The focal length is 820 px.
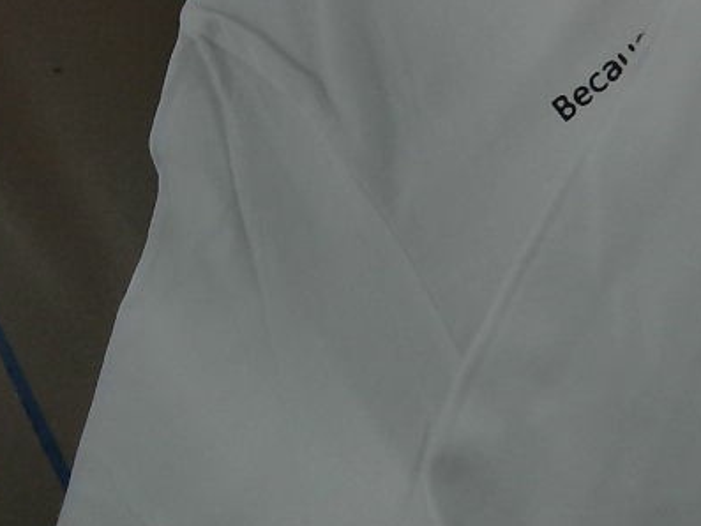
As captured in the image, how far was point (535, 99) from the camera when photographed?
0.27 meters

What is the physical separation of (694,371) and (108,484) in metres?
0.29

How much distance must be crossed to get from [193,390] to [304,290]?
0.255 ft

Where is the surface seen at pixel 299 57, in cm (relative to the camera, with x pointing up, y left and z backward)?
(8.3, 2.1, -32.6)

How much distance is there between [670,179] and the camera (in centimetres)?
23.5

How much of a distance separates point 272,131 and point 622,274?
0.535 feet

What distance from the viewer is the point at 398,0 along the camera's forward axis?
0.983 feet

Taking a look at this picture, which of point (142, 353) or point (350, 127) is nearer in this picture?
point (350, 127)

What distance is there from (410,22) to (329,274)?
103mm

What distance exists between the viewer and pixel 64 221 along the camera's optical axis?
409 mm

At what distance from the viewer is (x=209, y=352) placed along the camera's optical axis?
364 millimetres

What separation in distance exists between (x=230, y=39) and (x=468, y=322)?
0.16m

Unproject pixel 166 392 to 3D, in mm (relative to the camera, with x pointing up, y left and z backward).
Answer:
(-58, 82, -380)

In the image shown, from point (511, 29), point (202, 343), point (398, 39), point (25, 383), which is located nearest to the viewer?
point (511, 29)

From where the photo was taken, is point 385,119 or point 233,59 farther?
point 233,59

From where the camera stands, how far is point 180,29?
358mm

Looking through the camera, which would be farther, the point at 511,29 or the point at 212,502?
the point at 212,502

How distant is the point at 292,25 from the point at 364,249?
96 millimetres

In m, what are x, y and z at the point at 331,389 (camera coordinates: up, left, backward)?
(-0.050, 0.007, -0.330)

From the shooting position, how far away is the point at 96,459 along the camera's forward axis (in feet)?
1.34

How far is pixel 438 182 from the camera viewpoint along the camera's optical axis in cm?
29.6

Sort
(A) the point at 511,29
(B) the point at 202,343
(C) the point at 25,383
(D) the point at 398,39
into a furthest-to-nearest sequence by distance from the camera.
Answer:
(C) the point at 25,383 → (B) the point at 202,343 → (D) the point at 398,39 → (A) the point at 511,29

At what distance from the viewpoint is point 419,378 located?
1.006 feet
